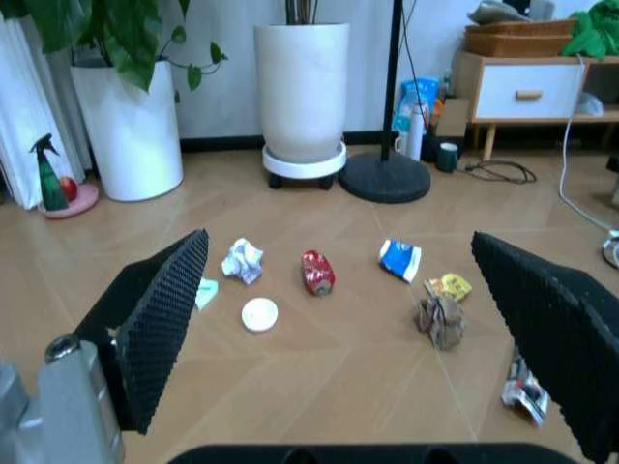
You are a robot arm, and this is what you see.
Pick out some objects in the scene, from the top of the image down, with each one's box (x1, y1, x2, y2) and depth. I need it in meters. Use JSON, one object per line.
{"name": "white plant pot", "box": [254, 24, 349, 163], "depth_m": 1.169}
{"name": "white plant pot", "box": [72, 62, 183, 201], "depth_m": 1.229}
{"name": "green spray bottle", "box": [30, 133, 69, 211], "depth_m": 1.206}
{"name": "dark green mug", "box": [436, 142, 458, 173], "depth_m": 1.470}
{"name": "black lamp base", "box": [339, 153, 430, 204], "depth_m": 1.344}
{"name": "red apple", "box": [59, 177, 77, 201], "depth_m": 1.286}
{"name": "crumpled white paper", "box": [221, 238, 263, 285], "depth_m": 0.899}
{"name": "crushed red can", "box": [302, 250, 336, 296], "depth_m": 0.867}
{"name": "yellow wrapper", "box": [427, 273, 472, 303], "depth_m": 0.870}
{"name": "crumpled brown paper", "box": [415, 297, 465, 351], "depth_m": 0.719}
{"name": "white round lid", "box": [242, 298, 278, 333], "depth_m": 0.805}

